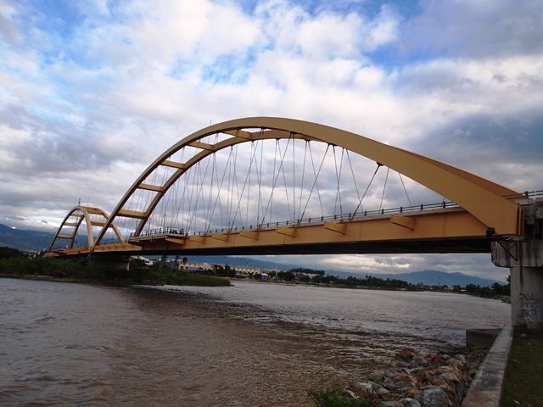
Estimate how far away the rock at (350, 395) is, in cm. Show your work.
Edges: (341, 390), (360, 399)
Actual size ≈ 41.0 cm
Size in pixels = √((360 − 341)² + (399 − 390)²) = 21 px
Focal length ≈ 440 px
Depth = focal length × actual size / size in pixels = 440 × 41.0 / 21 = 859.0 cm
